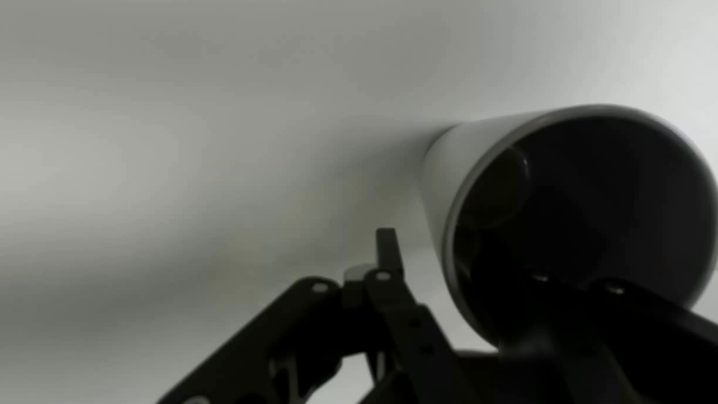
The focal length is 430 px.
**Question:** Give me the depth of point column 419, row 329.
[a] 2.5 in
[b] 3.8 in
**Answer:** [b]

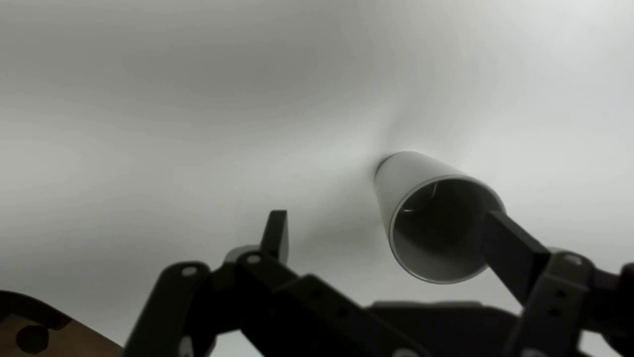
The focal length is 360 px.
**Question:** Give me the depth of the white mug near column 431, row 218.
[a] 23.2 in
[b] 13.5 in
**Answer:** [b]

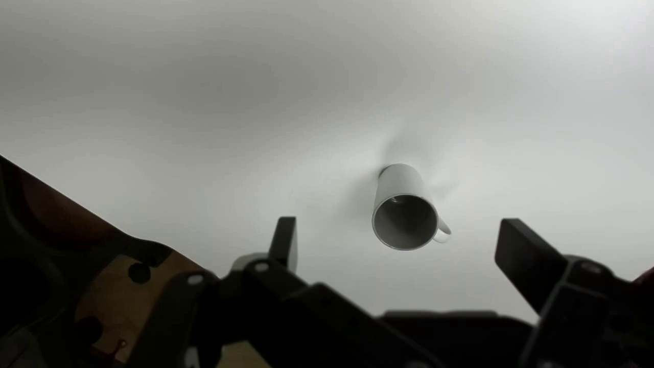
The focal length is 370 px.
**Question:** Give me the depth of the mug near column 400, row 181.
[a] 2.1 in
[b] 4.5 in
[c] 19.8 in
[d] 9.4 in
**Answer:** [c]

